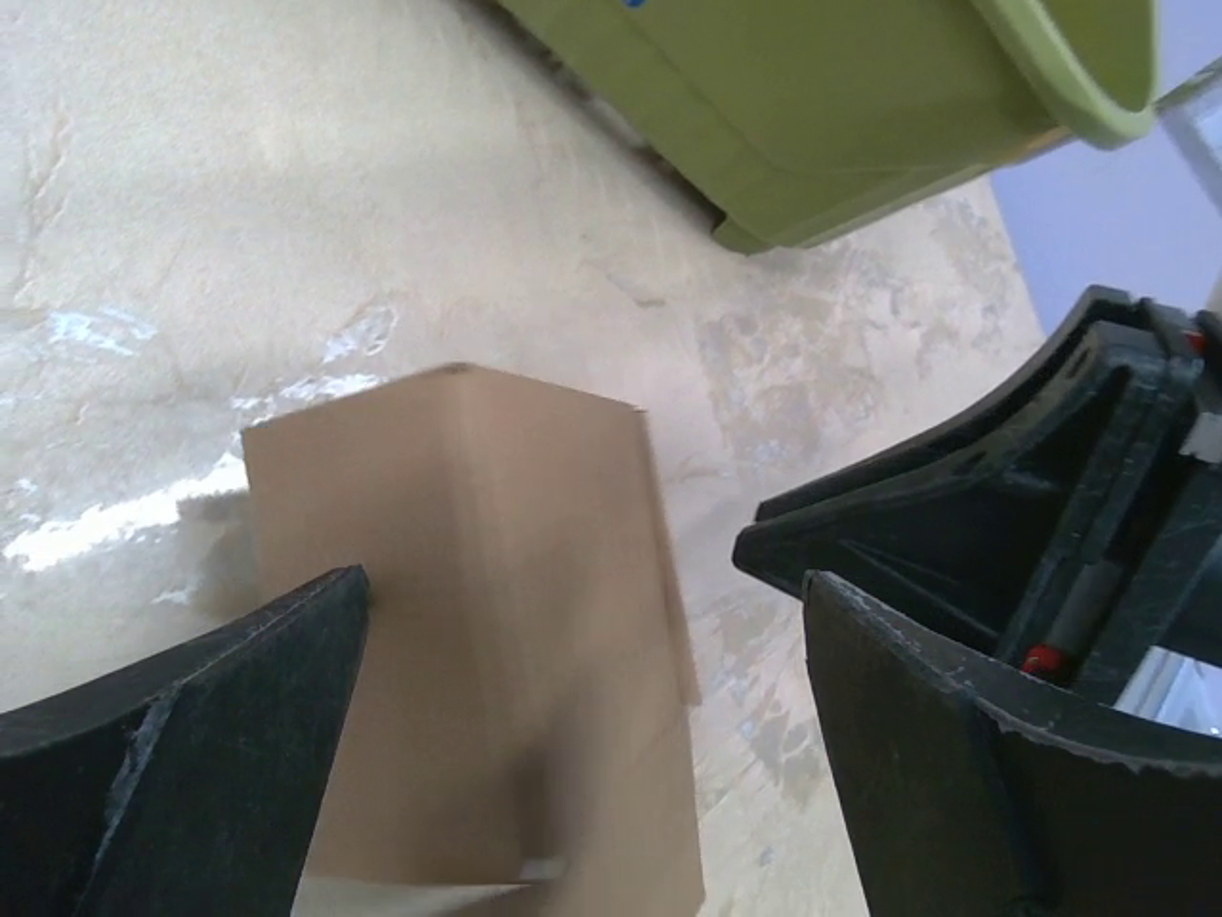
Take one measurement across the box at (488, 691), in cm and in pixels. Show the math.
Physical size: about 10.1 cm
Edges: (437, 368), (519, 881)
Size in pixels = sqrt((519 - 437)^2 + (881 - 368)^2) = 520 px
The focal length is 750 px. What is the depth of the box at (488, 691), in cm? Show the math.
Distance = focal length * physical size / size in pixels = 750 * 10.1 / 520 = 14.6 cm
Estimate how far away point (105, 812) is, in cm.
7.2
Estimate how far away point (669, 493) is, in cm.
32.1
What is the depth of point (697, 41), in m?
0.27
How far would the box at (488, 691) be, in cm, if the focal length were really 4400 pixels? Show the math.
Distance = focal length * physical size / size in pixels = 4400 * 10.1 / 520 = 85.5 cm
